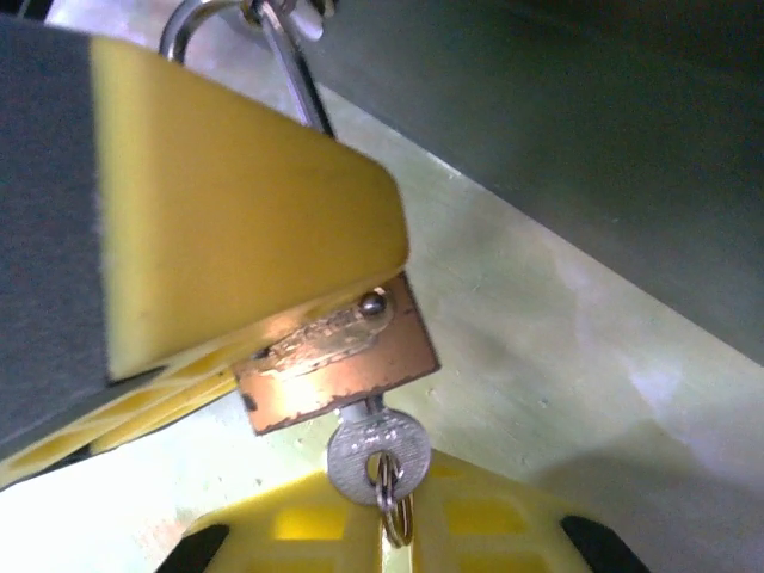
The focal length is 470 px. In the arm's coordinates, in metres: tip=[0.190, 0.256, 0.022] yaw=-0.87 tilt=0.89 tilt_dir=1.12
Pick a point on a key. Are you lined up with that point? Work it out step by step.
Key: at (376, 453)
Where the gripper would land if lowered vertically: (415, 468)
Error right in the image ≈ 0.010 m, ignoring height (the point only appears left of the landing spot because of the viewpoint)
Error up in the image ≈ 0.004 m
Image right, in the arm's axes = (cos(yaw), sin(yaw)) = (cos(-0.87), sin(-0.87)) = (0.645, -0.764)
Image up, in the arm's axes = (-sin(yaw), cos(yaw)) = (0.764, 0.645)
Move = error right * image right + error up * image up = 0.010 * (0.645, -0.764) + 0.004 * (0.764, 0.645) = (0.010, -0.005) m
Target = tip + move = (0.190, 0.256) + (0.010, -0.005) = (0.200, 0.251) m
Distance to move = sqrt(0.010^2 + (-0.005)^2) = 0.011 m
Lined up (within 0.02 m)? 0.011 < 0.02, so yes
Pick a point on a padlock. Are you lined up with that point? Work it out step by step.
Padlock: at (336, 365)
Where the gripper would land if lowered vertically: (415, 468)
Error right in the image ≈ 0.009 m, ignoring height (the point only appears left of the landing spot because of the viewpoint)
Error up in the image ≈ 0.014 m
Image right, in the arm's axes = (cos(yaw), sin(yaw)) = (cos(-0.87), sin(-0.87)) = (0.645, -0.764)
Image up, in the arm's axes = (-sin(yaw), cos(yaw)) = (0.764, 0.645)
Move = error right * image right + error up * image up = 0.009 * (0.645, -0.764) + 0.014 * (0.764, 0.645) = (0.017, 0.002) m
Target = tip + move = (0.190, 0.256) + (0.017, 0.002) = (0.207, 0.258) m
Distance to move = sqrt(0.017^2 + 0.002^2) = 0.017 m
Lined up (within 0.02 m)? 0.017 < 0.02, so yes
